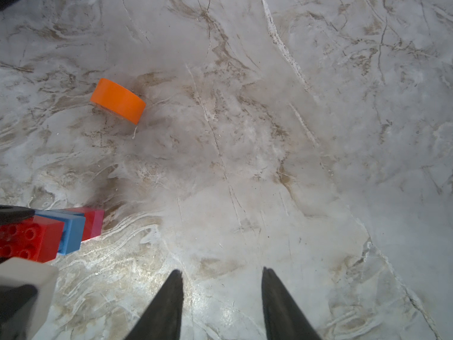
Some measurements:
(1) Would you mind estimating how wide the orange rounded dome brick at (111, 95) is, in centimeters? Format: JSON
Solution: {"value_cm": 3.2}
